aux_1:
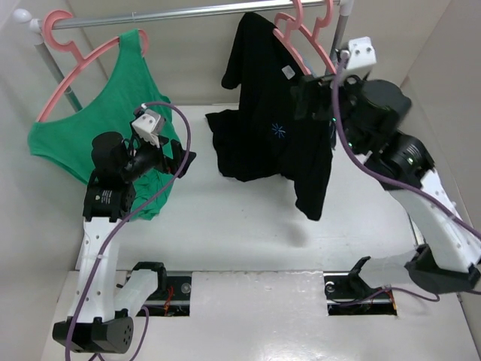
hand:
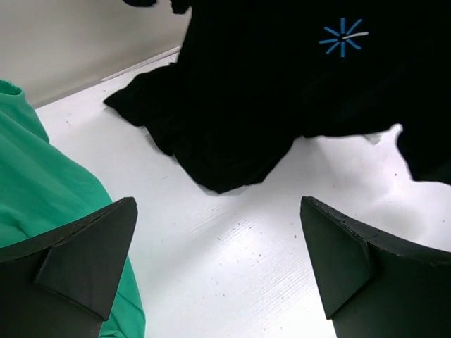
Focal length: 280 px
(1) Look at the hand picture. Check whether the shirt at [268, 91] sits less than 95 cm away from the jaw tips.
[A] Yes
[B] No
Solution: [A]
